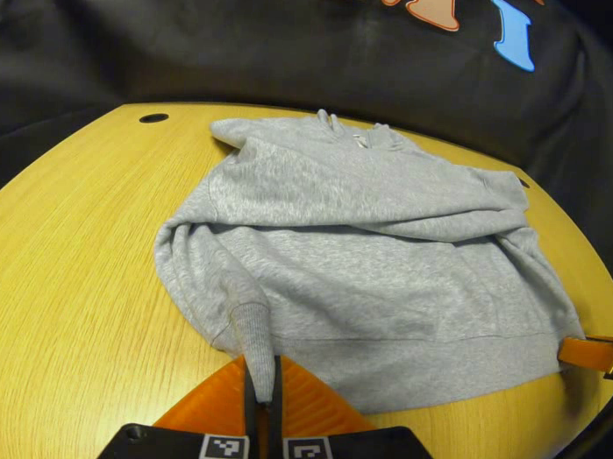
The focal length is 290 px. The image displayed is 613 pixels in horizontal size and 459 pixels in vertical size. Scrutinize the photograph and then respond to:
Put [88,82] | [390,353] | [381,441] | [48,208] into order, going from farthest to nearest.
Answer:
[88,82] → [48,208] → [390,353] → [381,441]

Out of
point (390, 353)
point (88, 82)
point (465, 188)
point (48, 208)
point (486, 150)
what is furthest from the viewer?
point (486, 150)

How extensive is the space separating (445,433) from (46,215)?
1.285 feet

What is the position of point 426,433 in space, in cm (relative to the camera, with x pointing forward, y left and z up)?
(11.4, -8.0, -13.5)

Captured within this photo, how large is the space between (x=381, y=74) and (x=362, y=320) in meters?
0.545

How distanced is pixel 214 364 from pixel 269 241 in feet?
0.351

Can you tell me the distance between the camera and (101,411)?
89mm

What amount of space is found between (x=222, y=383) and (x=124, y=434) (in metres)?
0.054

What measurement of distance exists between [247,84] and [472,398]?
2.033 feet

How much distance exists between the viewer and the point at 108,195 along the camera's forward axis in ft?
0.747

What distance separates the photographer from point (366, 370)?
139 mm

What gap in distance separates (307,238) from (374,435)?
6.54 inches

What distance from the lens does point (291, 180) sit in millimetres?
228

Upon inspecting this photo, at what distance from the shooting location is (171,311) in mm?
153

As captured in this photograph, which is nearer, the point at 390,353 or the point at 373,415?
the point at 373,415

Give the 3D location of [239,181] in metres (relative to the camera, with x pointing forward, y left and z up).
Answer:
(0.227, 0.055, 0.046)

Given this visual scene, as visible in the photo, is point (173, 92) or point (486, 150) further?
point (486, 150)

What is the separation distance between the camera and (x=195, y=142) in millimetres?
346

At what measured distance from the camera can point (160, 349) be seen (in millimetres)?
131

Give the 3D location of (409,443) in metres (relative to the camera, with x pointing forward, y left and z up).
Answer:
(0.058, -0.036, -0.073)

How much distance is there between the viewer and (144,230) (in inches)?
7.92

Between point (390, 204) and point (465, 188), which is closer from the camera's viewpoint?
point (390, 204)

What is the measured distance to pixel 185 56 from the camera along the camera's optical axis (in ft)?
1.372
